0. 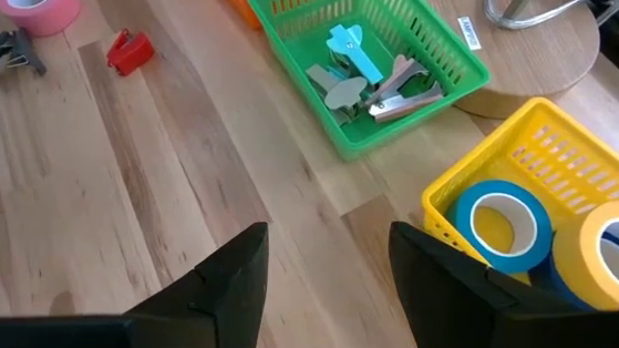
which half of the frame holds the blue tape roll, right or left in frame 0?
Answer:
right
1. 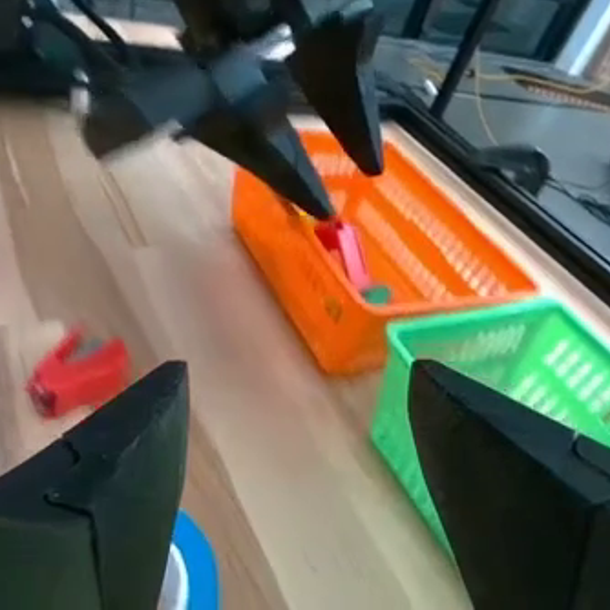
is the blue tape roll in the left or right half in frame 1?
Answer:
left
